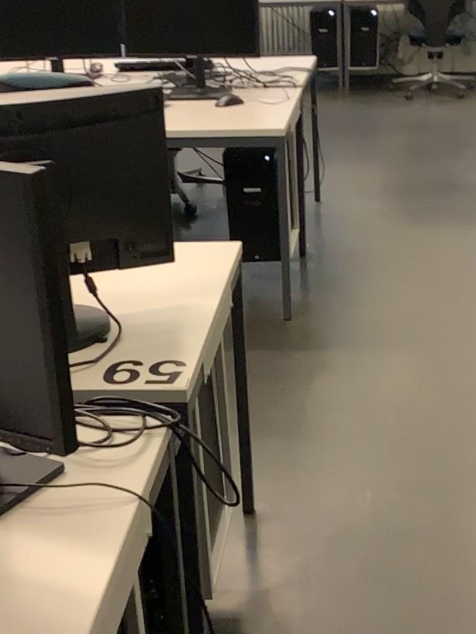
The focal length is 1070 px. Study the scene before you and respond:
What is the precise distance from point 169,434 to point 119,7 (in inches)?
112

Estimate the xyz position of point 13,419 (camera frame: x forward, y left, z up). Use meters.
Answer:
(1.35, 0.28, -0.13)

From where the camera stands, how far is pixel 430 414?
3.21m

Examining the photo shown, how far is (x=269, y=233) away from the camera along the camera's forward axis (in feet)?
13.5

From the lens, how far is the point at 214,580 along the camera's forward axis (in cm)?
252

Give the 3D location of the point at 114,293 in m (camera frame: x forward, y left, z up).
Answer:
(2.18, 0.25, 0.05)

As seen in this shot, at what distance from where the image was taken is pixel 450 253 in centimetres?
459

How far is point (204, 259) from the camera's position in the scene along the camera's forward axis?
2.39 metres

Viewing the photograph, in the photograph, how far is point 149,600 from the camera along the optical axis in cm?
179

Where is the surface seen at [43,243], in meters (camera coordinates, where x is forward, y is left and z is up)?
(1.27, 0.23, 0.09)

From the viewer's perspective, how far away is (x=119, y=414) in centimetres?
173

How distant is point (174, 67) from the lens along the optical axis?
4.30 metres

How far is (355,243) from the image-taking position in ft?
15.7
